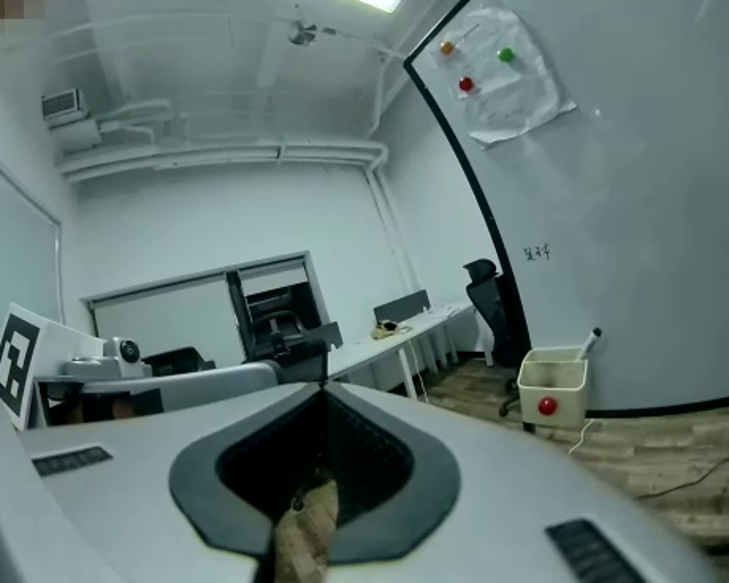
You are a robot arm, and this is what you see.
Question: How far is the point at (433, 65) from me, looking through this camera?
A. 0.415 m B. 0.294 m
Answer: A

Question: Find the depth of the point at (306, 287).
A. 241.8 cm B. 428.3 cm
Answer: A

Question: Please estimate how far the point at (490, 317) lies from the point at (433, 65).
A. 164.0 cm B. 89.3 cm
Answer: A

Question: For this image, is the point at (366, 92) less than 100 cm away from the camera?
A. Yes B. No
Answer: B

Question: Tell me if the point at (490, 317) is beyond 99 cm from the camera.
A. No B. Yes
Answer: B

